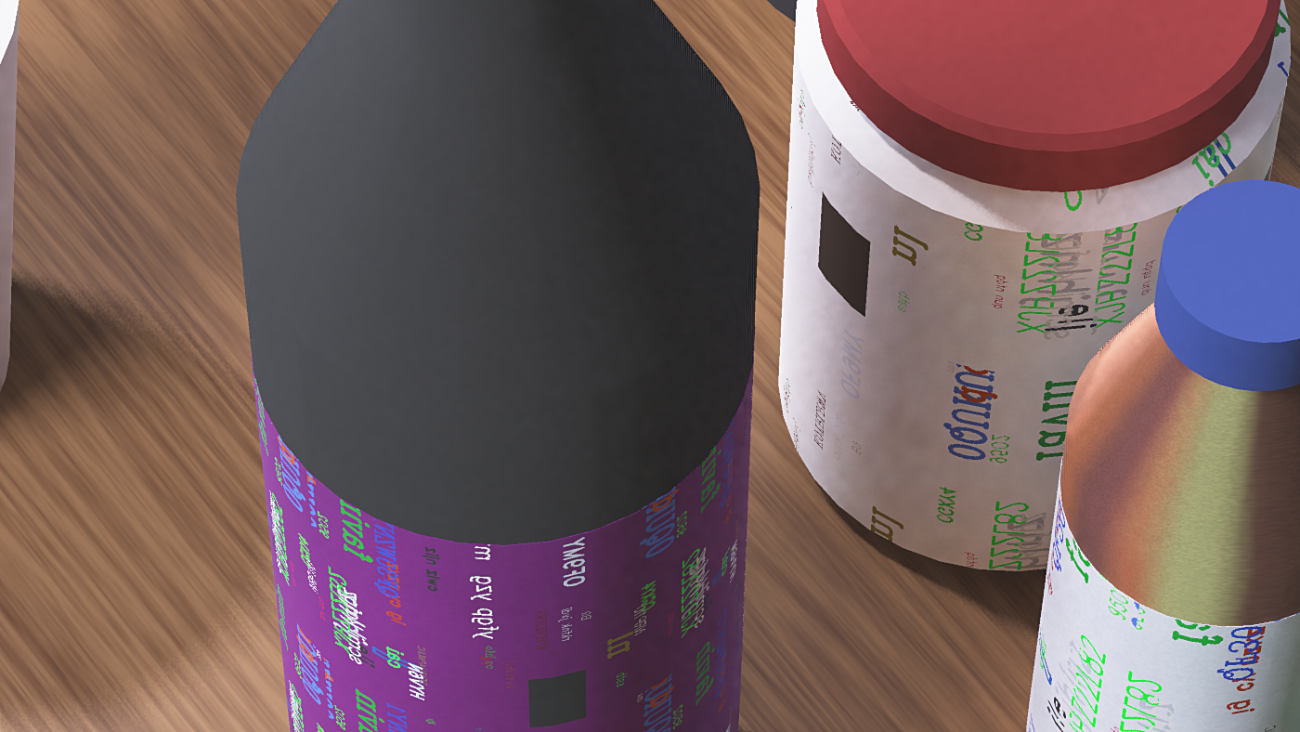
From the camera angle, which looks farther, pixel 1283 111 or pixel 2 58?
pixel 1283 111

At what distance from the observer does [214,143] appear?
3.218 feet

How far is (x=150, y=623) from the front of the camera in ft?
3.021

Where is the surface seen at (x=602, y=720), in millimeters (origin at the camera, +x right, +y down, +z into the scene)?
(-7, 55, 802)

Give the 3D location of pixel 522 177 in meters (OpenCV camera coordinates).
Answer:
(-0.017, -0.026, 0.704)

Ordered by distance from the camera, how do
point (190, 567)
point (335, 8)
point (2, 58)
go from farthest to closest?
point (190, 567) > point (2, 58) > point (335, 8)

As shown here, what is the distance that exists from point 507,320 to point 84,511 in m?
0.236

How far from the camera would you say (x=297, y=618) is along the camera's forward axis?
0.807 metres

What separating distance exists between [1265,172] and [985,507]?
0.084m

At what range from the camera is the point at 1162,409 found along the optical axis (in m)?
0.789

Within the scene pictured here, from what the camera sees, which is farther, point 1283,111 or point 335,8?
point 1283,111

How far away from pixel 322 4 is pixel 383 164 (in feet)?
0.972

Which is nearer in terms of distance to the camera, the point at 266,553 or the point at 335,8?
the point at 335,8

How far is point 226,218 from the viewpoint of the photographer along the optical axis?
97.1 centimetres

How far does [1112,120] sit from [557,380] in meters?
0.139

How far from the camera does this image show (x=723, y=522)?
2.580 ft

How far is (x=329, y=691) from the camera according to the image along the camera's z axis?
813 millimetres

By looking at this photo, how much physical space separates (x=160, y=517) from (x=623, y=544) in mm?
191

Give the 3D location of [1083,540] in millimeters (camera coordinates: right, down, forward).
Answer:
(69, 28, 817)

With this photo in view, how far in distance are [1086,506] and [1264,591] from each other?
0.031m

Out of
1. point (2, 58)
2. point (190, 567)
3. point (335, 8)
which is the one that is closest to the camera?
point (335, 8)

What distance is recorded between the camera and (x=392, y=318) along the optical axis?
71.9cm

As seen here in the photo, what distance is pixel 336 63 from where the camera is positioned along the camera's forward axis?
2.336ft
